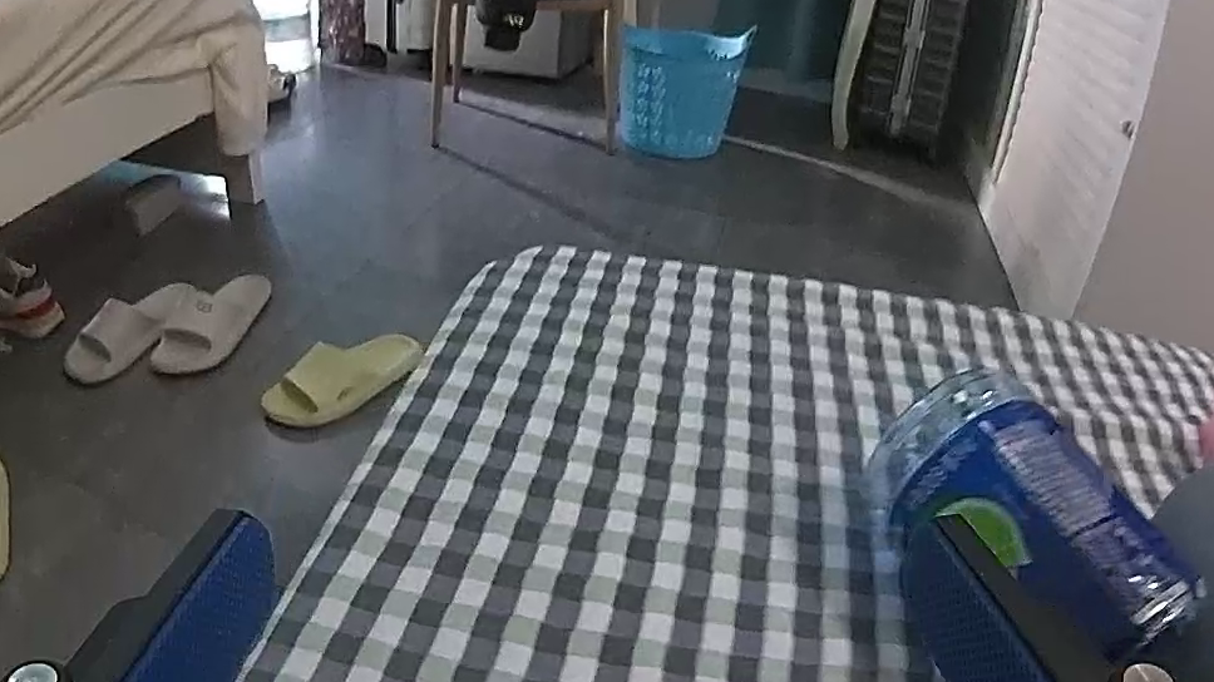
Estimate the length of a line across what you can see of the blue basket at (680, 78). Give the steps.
Physical size ≈ 30.6 cm
Edges: (622, 90), (736, 94)
Apparent size = √((736 - 622)² + (94 - 90)²) = 114 px
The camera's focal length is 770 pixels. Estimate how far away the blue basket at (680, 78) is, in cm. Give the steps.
Depth = focal length × physical size / apparent size = 770 × 30.6 / 114 = 206.7 cm
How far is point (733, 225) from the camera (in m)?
1.723
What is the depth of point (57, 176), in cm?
107.6
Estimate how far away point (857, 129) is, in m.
2.291
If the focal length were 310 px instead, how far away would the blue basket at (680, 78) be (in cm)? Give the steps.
Depth = focal length × physical size / apparent size = 310 × 30.6 / 114 = 83.2 cm
